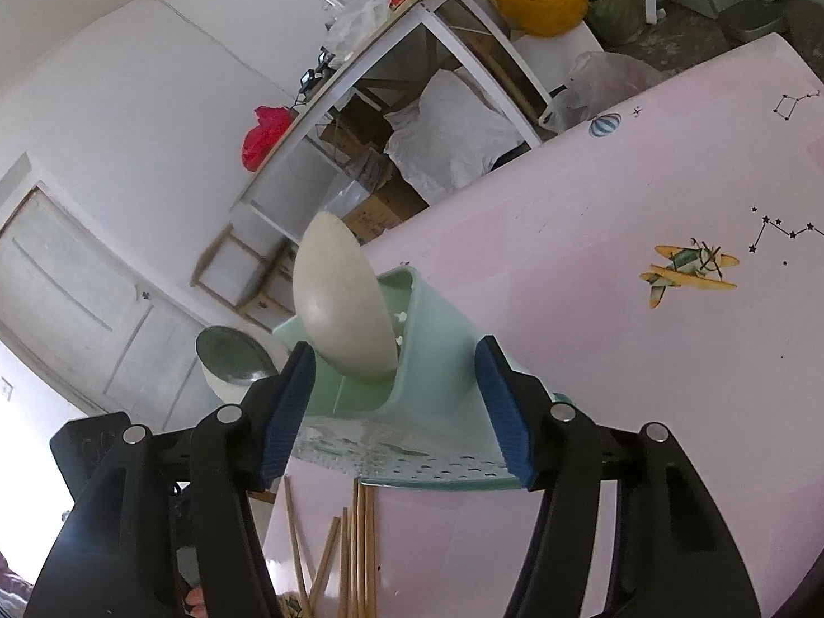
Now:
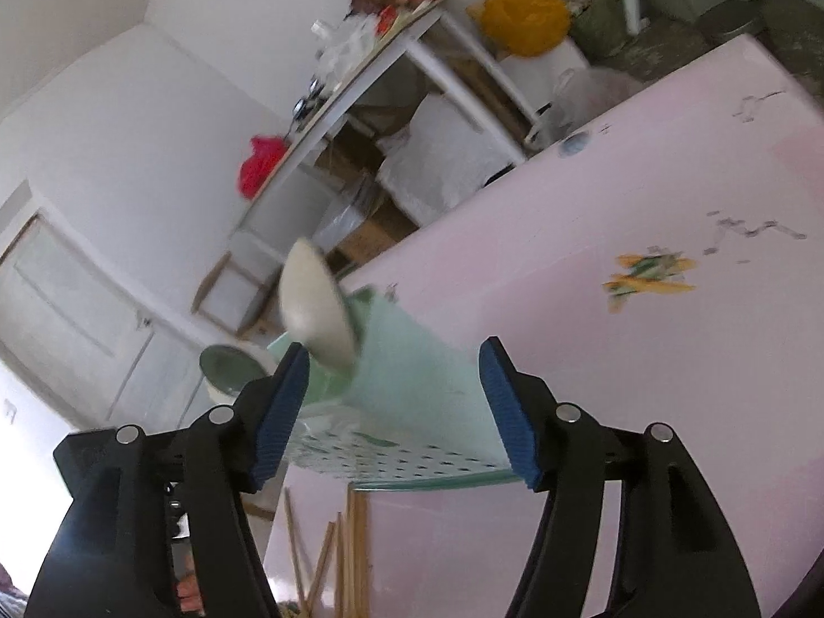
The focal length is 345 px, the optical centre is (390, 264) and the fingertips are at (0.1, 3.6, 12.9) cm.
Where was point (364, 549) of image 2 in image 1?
[373, 549]
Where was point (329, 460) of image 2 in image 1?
[339, 460]
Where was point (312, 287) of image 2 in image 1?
[329, 277]
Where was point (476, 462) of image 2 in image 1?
[492, 465]
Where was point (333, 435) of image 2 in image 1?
[346, 439]
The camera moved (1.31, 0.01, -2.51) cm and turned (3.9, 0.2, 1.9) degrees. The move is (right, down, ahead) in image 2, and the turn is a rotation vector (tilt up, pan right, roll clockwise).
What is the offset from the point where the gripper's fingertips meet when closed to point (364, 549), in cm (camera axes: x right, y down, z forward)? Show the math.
Match in image 1: (373, 549)
Lens distortion: significant, but it mostly cancels in the depth
Corrected for the turn = (373, 549) rotated by (-3.9, -0.2, -1.9) degrees = (381, 591)
Parallax in y = 591 − 549 = 42 px
Pixels from centre = 591 − 264 = 327 px
Depth = (focal length × move down − pixels from centre × move ahead) / parallax = (345 × 0.01 − 327 × (-2.51)) / 42 = (3.45 − (-820.77)) / 42 = 824.22 / 42 = 19.6 cm
Right of the camera ≈ -1.9 cm
Down from the camera ≈ 21.8 cm
Offset = (right, down, depth) − fingertips = (-1.9, 21.8, 19.6) − (0.1, 3.6, 12.9) = (-2.0, 18.2, 6.7) cm
Would the fingertips close on that exact spot? no
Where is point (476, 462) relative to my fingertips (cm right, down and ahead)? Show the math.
Match in image 1: (492, 465)
Lens distortion: too large to triangulate
Depth by eye ≈ 15.2 cm
Right of the camera ≈ 4.4 cm
Down from the camera ≈ 10.2 cm
Offset = (right, down, depth) − fingertips = (4.4, 10.2, 15.2) − (0.1, 3.6, 12.9) = (4.3, 6.6, 2.3) cm
Would the fingertips close on that exact spot? no
